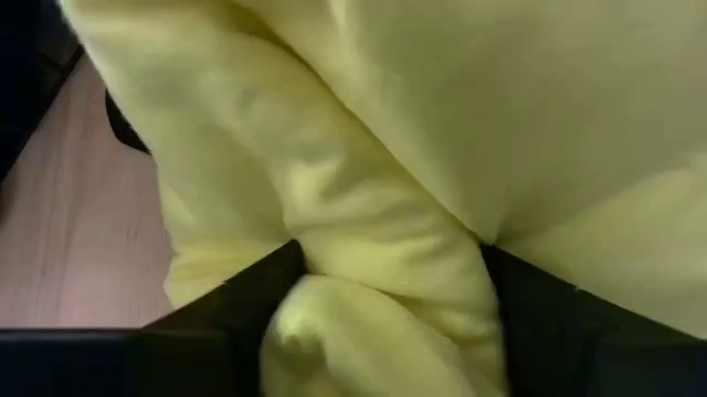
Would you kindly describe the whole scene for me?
A pale yellow cloth fills most of the view, bunched into folds between two dark gripper fingers at the bottom. To the left, a light, pinkish wood-grain surface is visible, with dark areas at the upper left.
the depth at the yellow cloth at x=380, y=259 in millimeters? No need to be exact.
83
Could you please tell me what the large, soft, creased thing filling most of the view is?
A yellow cloth
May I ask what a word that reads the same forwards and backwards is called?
A palindrome
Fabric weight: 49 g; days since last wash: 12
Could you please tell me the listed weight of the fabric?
49 g
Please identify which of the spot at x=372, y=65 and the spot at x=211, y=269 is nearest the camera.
spot at x=372, y=65
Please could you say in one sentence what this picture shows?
A gripper with two dark fingers is pinching a creased yellow cloth above a light wood-grain surface.
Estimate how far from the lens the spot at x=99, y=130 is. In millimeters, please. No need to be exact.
144
